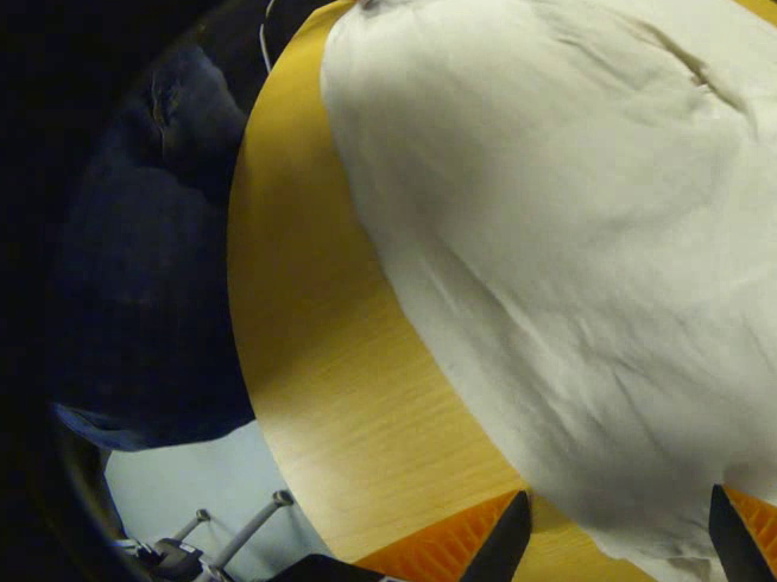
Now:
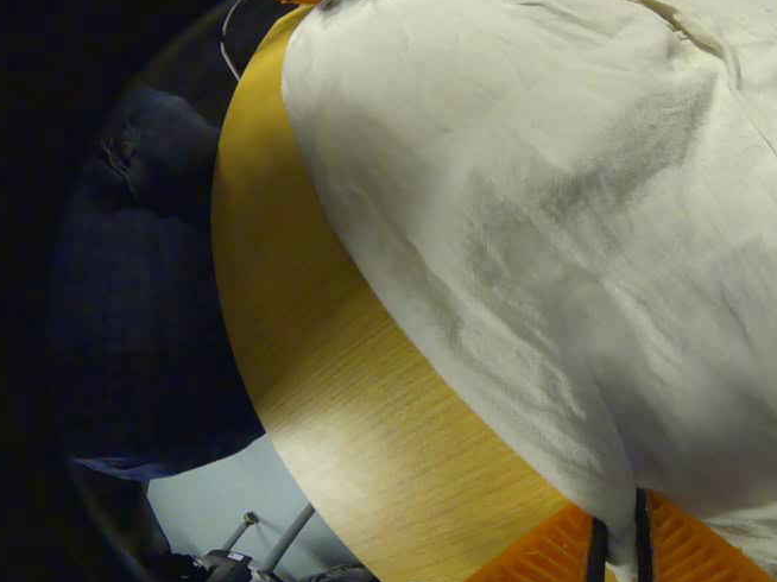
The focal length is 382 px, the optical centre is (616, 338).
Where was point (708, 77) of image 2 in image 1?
[729, 128]
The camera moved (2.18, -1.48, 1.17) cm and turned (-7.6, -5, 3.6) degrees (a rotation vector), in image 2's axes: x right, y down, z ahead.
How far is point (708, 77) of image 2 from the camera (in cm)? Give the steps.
Match in image 1: (729, 128)
Lens distortion: too large to triangulate
Depth by eye ≈ 12.9 cm
